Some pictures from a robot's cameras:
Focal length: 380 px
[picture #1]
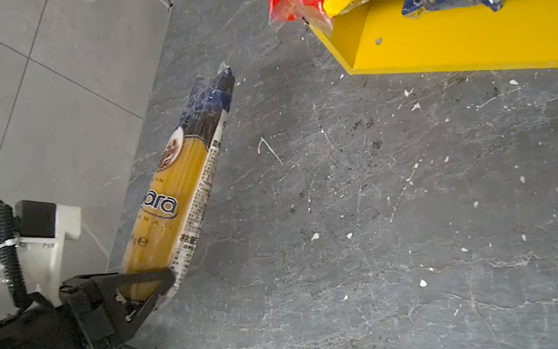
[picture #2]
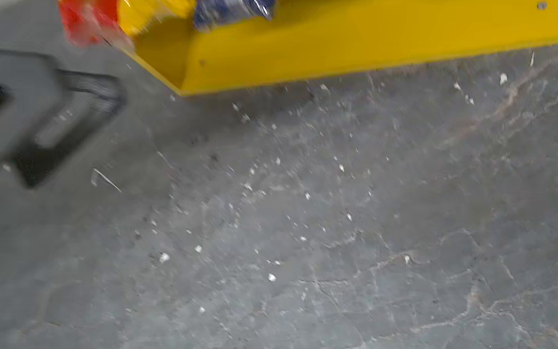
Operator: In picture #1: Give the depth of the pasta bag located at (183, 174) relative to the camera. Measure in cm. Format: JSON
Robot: {"answer_cm": 47.1}
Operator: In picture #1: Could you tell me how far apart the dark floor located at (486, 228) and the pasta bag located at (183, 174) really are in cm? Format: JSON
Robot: {"answer_cm": 33.7}
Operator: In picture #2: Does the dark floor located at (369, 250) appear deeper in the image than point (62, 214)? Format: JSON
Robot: {"answer": false}
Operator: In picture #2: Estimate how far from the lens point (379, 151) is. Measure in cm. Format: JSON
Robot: {"answer_cm": 42.9}
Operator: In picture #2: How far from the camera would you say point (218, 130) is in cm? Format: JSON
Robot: {"answer_cm": 55.2}
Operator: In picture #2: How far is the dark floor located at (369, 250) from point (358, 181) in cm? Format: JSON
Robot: {"answer_cm": 7.6}
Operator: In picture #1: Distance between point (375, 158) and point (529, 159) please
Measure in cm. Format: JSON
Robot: {"answer_cm": 17.9}
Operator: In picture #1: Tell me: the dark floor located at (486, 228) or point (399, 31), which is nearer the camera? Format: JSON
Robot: {"answer": "dark floor located at (486, 228)"}
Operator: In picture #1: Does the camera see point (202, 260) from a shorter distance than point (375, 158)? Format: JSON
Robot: {"answer": false}
